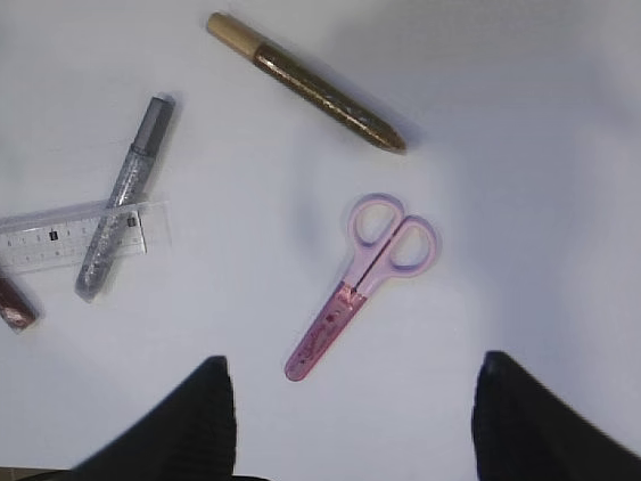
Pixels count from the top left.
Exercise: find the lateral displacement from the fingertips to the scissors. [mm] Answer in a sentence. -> That's 16 mm right.
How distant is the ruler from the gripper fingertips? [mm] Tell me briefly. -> Around 291 mm, I'd say.
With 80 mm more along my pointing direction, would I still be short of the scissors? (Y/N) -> Y
